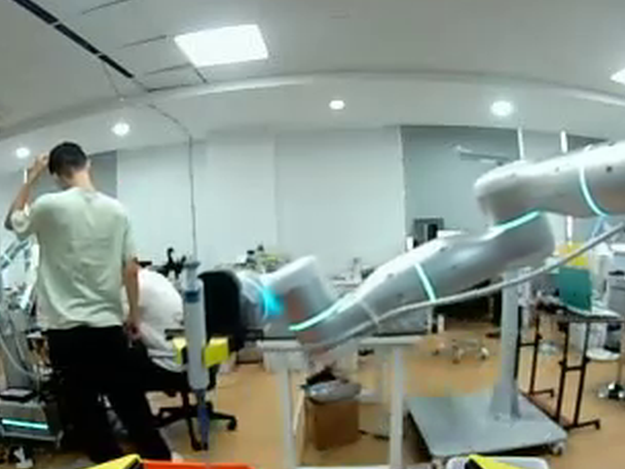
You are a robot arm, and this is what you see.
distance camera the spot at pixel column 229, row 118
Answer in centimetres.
466.3
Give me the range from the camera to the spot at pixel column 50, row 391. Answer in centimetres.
225.1
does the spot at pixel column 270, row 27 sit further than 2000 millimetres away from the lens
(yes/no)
Yes
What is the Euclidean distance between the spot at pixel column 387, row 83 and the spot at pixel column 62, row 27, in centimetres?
275.7
